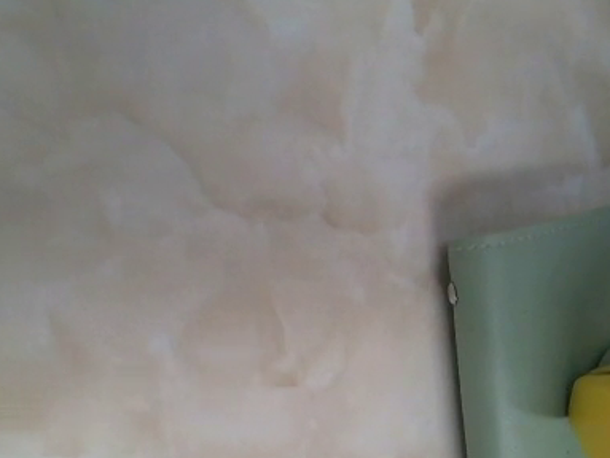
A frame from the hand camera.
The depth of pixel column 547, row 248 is 0.183 m.
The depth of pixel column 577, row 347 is 0.188 m.
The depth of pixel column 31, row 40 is 0.130 m.
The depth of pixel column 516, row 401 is 0.180 m.
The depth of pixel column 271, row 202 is 0.160 m.
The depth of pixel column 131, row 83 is 0.142 m.
